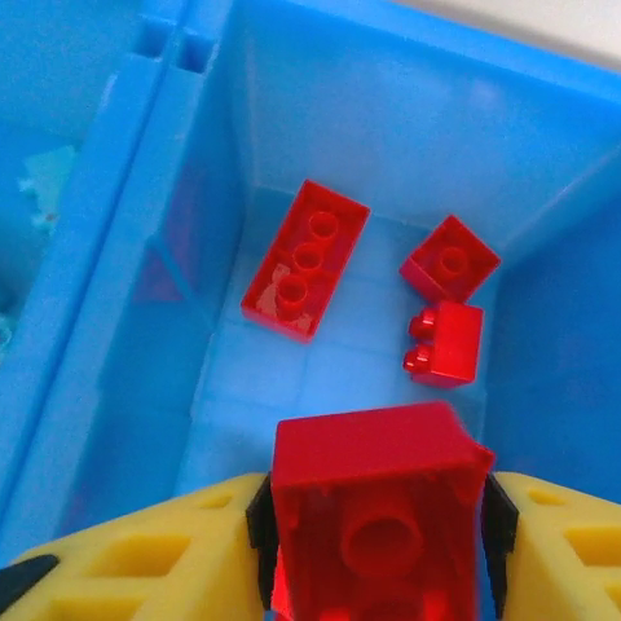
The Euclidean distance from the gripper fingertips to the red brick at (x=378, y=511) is 1.6 centimeters.
